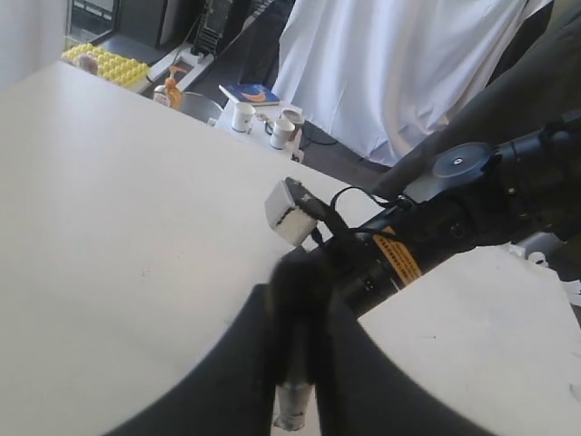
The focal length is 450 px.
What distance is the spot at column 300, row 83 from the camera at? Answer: 7.3 ft, roughly.
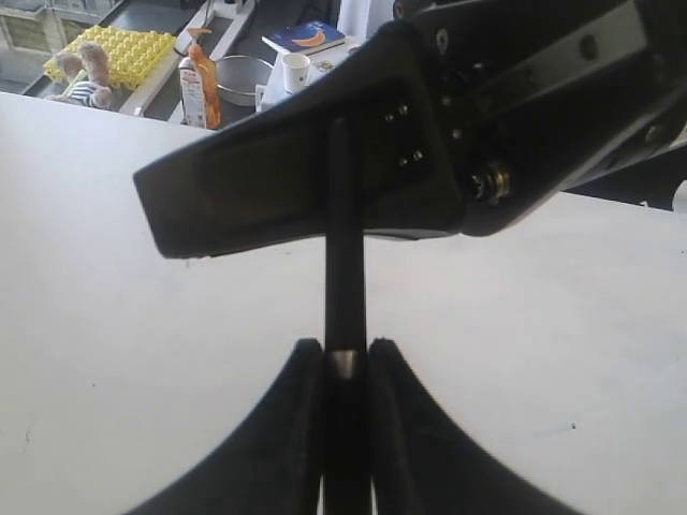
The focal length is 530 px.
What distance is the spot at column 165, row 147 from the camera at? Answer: 1.5 ft, roughly.
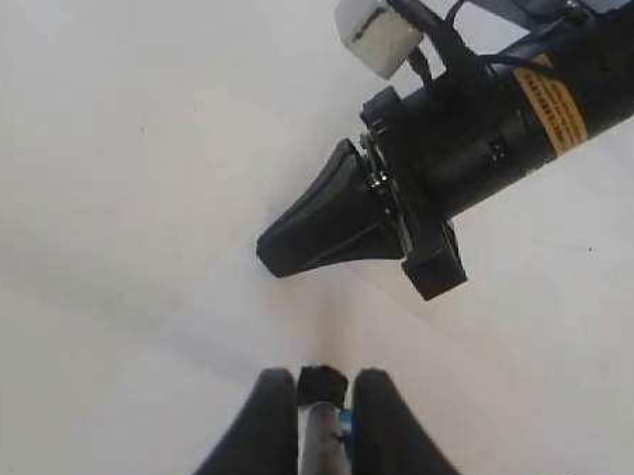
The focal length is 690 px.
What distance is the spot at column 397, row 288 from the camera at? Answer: 1.3 ft, roughly.
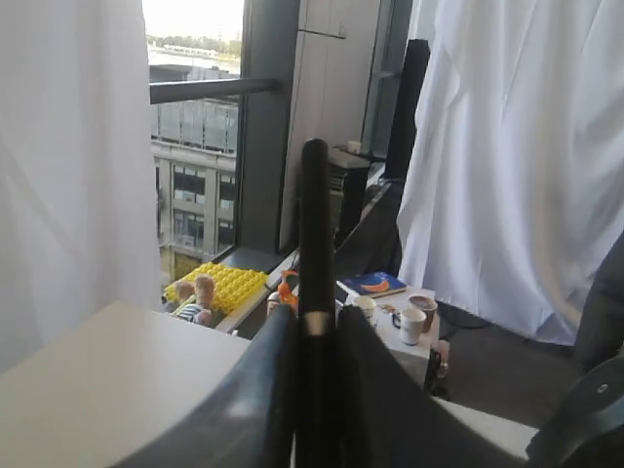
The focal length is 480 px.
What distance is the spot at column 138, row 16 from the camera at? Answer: 2.0 ft, roughly.
